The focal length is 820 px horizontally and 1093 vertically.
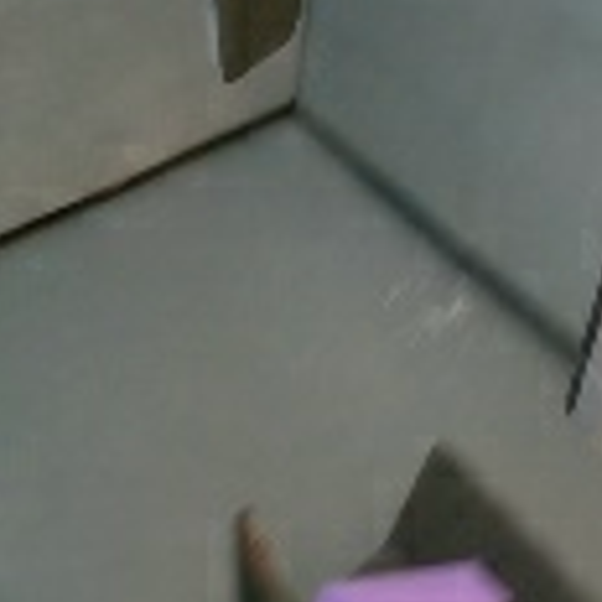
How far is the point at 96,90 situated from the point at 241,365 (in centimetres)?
16.7

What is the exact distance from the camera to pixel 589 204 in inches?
17.03

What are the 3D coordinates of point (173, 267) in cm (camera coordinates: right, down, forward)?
(-7.0, -1.4, 46.0)

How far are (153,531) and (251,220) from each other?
0.184 meters

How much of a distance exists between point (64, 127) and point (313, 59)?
0.172 meters

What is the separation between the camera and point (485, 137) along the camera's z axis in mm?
476

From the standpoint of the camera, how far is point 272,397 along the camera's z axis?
0.402 metres

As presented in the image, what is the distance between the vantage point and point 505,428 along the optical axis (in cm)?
39.4

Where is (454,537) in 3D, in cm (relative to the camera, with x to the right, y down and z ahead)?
(6.2, 7.2, 32.2)

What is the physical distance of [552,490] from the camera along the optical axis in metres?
0.370

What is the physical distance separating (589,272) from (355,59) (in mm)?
197

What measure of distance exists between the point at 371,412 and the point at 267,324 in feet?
0.234

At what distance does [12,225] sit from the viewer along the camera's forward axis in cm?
46.2

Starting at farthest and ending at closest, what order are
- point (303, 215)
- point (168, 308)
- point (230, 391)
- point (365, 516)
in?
point (303, 215), point (168, 308), point (230, 391), point (365, 516)

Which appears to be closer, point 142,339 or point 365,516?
point 365,516

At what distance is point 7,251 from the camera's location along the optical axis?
462 mm

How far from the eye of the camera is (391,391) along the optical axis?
15.98 inches

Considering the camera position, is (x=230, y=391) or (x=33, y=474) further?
(x=230, y=391)

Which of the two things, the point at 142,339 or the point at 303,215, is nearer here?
the point at 142,339

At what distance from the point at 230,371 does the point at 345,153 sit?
6.72 inches

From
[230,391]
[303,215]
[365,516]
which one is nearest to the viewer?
[365,516]

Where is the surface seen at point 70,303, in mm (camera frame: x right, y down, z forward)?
(-121, 1, 437)

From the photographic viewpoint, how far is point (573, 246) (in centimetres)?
43.2
